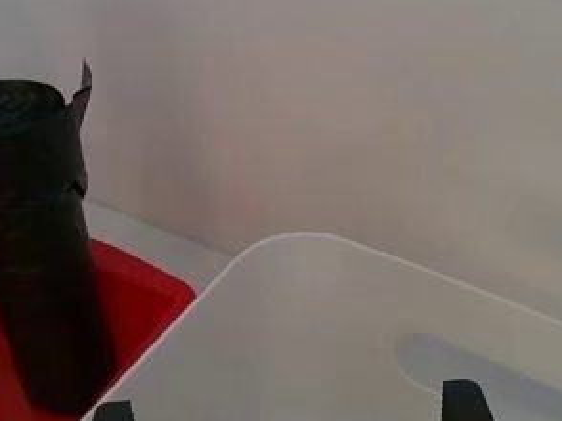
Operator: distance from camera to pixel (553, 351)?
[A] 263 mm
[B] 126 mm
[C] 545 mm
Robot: [A] 263 mm
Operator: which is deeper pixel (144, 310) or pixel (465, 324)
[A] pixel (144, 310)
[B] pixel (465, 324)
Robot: [A] pixel (144, 310)
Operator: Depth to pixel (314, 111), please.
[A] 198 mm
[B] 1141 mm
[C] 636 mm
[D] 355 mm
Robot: [D] 355 mm
